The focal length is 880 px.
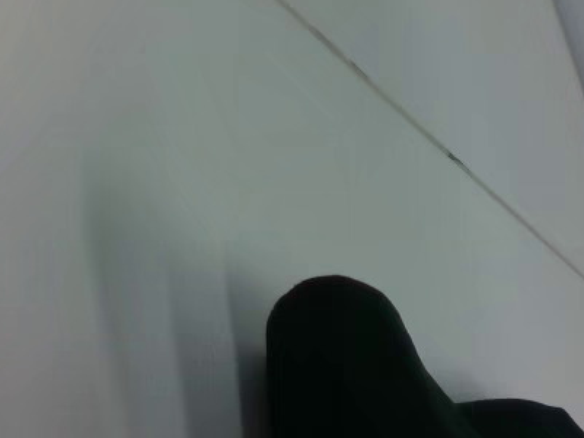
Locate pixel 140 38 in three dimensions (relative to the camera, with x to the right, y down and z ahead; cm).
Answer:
(-4.5, -5.4, 26.4)

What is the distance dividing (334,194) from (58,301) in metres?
0.16

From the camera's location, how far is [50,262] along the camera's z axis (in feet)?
0.65

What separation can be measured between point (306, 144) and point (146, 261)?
12.4cm

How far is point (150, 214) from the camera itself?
0.774ft

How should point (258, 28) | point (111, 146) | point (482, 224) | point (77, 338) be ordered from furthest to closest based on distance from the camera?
point (482, 224)
point (258, 28)
point (111, 146)
point (77, 338)

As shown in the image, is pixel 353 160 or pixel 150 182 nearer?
pixel 150 182

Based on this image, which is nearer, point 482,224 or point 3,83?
point 3,83

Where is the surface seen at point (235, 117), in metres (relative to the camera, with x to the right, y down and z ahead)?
(-0.019, -0.034, 0.296)

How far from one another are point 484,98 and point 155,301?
1.375 feet

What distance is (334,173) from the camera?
0.35 m

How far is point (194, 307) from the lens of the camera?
23.7 centimetres

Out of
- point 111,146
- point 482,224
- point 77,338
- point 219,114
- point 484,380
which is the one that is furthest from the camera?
point 482,224

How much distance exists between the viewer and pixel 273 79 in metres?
0.33

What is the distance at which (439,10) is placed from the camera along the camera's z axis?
580 millimetres

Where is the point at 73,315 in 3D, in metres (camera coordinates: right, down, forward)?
(-0.049, 0.022, 0.197)

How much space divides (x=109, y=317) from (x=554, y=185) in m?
0.53

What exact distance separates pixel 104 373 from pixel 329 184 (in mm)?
161

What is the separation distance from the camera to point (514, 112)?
2.164ft

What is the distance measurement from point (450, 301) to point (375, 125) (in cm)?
8.6

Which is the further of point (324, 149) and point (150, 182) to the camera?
point (324, 149)

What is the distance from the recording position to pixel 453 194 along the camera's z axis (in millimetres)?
467

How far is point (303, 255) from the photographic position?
30.1 centimetres
